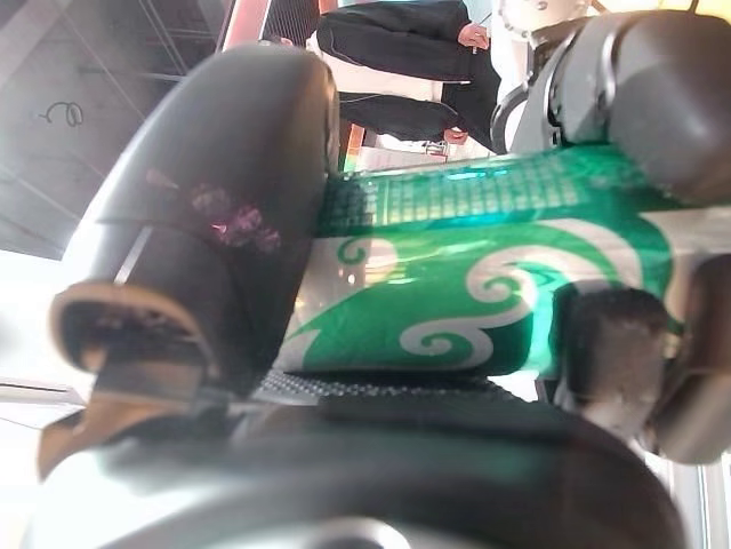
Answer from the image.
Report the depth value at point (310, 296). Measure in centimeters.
7.2 centimeters
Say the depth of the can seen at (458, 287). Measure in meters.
0.069 meters
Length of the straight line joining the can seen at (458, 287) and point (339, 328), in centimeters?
2.6 centimeters
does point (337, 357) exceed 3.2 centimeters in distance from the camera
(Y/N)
Y
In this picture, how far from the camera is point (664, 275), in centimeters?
6.5 centimeters
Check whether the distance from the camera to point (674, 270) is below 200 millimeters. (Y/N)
Y
